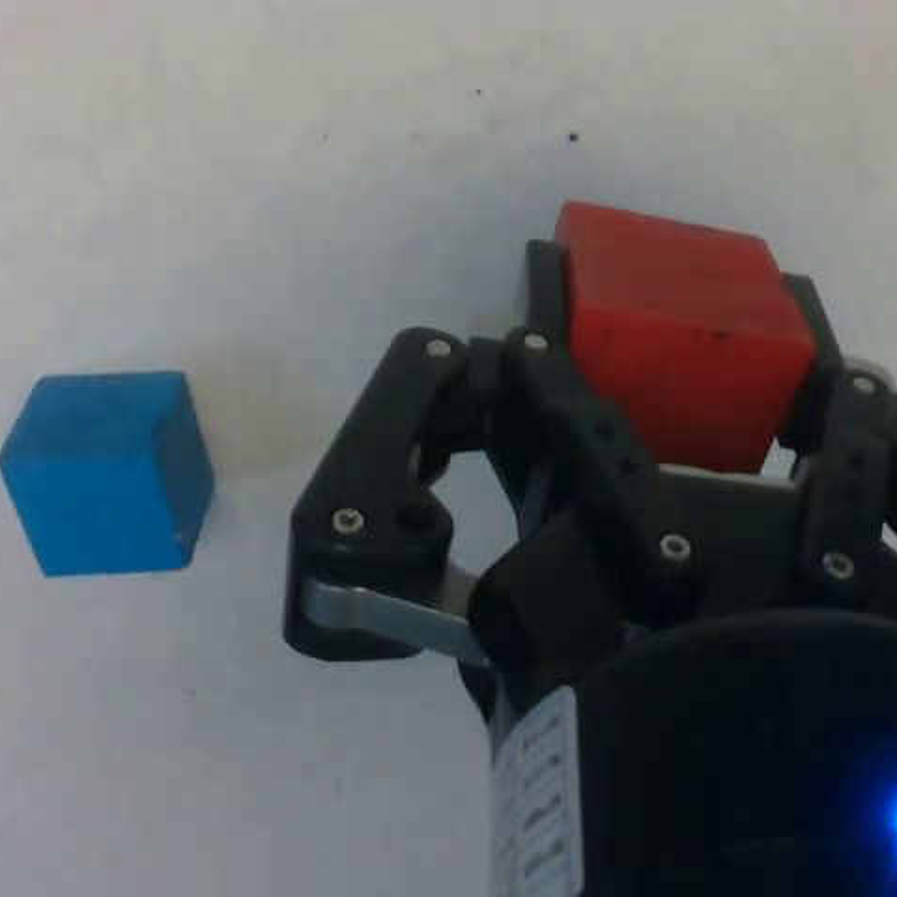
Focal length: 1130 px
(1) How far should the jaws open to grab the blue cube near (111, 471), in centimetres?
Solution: 7
